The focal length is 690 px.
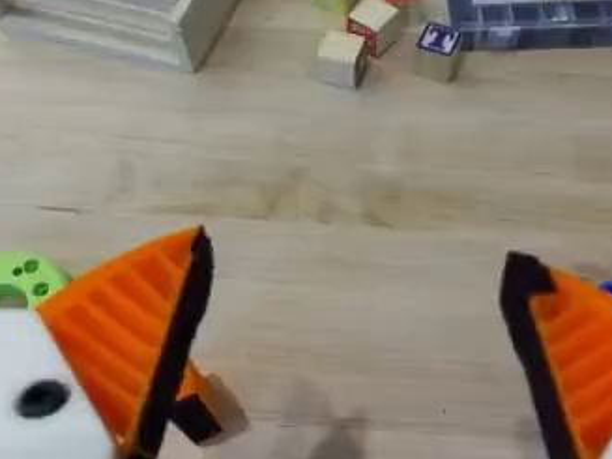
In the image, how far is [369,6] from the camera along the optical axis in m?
0.530

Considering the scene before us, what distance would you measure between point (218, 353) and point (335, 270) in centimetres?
9.3

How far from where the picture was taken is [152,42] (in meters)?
0.557

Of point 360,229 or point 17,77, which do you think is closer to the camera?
point 360,229

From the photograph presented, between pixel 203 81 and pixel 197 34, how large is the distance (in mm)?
36

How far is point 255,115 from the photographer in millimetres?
525

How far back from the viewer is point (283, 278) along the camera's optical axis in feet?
1.501

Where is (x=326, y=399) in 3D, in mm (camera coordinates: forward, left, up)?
(417, -13, -103)

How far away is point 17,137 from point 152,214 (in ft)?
0.432

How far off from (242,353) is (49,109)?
25.7 cm

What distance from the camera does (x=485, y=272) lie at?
0.447 metres

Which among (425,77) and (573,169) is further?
(425,77)

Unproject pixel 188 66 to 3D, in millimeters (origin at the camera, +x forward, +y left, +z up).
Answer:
(544, 92, 128)

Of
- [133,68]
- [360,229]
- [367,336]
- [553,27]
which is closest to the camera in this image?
[367,336]

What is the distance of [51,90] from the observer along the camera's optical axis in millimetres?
551

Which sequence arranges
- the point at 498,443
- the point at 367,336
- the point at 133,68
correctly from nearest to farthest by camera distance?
the point at 498,443 → the point at 367,336 → the point at 133,68

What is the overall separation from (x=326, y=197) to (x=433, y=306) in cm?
10.9

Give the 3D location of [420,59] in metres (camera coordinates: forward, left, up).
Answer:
(0.515, -0.087, 0.130)

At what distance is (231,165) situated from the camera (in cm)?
50.5

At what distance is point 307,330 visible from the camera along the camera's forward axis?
1.439 feet

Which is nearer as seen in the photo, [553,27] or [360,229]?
[360,229]

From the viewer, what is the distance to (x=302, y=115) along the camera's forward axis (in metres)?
0.522

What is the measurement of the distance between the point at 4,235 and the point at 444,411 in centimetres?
32.1
